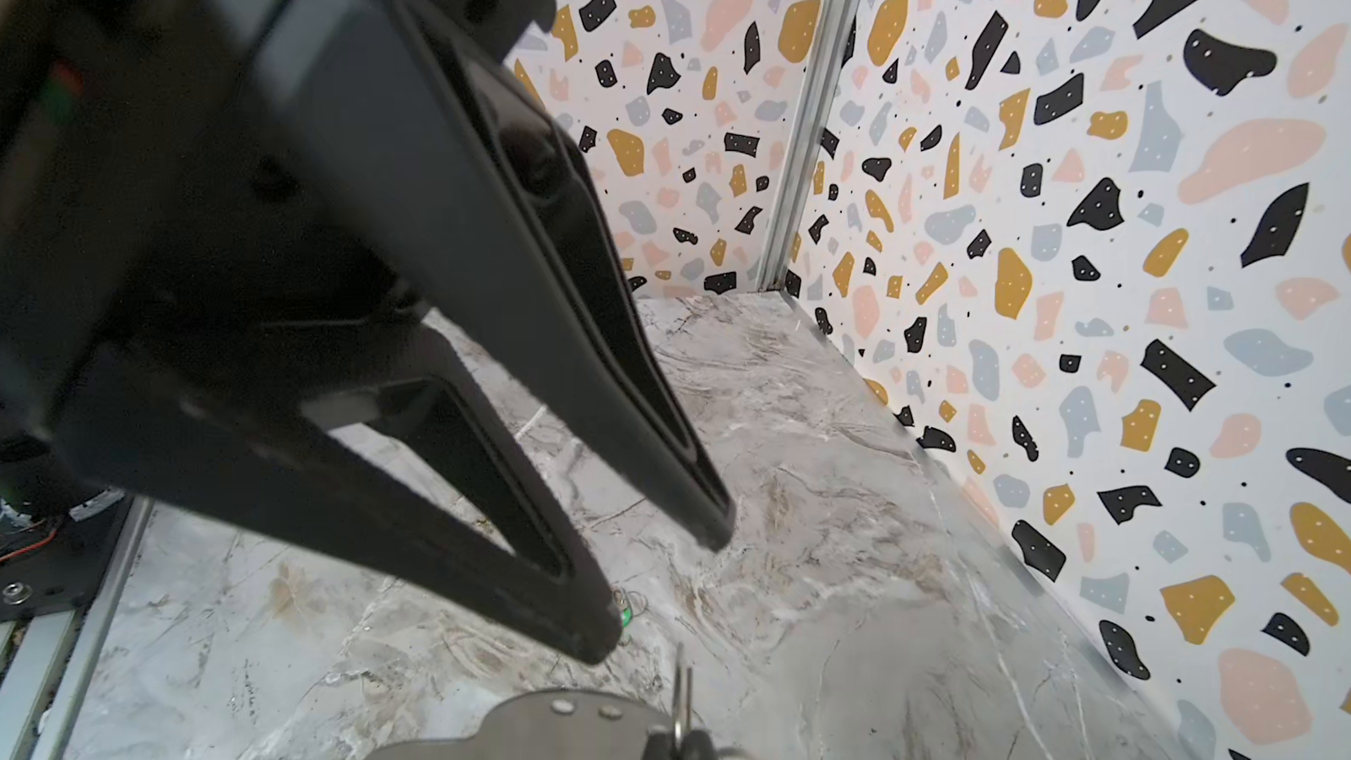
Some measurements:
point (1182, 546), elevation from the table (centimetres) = 10.0
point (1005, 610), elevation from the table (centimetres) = 0.0
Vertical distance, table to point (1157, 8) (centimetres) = 39.2
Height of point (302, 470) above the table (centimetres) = 33.3
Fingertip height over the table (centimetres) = 29.4
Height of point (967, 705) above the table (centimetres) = 0.0
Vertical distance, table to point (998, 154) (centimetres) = 27.1
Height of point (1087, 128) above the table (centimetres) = 31.3
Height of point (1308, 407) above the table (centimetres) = 22.5
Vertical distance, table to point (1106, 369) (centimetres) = 17.1
